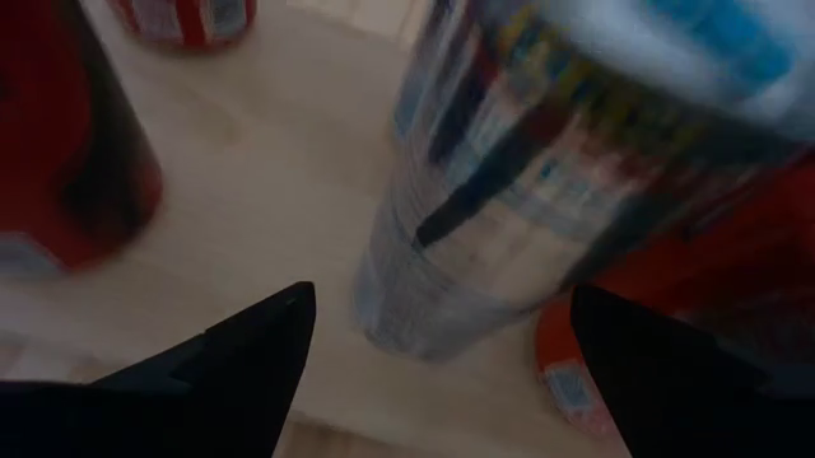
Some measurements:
Moving at the same steady speed straight from the camera, which could the gripper reach first, the red can at 194,24 or the red canned beverage at 80,176?
=> the red canned beverage
Were both items moved onto the same ray from the camera without changing their distances, which would be the occluded one, the red canned beverage at 80,176 or the red can at 194,24?
=> the red can
